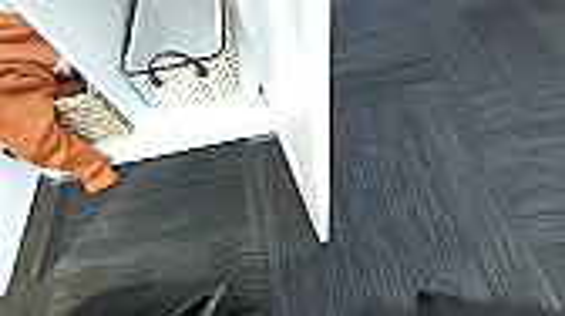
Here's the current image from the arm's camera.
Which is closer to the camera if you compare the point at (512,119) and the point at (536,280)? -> The point at (536,280).
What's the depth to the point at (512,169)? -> 0.747 m.
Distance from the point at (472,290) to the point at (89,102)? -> 1.041 m.
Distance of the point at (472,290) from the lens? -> 0.643 m.
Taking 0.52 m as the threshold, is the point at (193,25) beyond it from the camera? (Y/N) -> Y.
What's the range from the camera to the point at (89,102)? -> 0.780 m.
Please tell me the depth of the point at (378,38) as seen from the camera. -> 1.024 m.
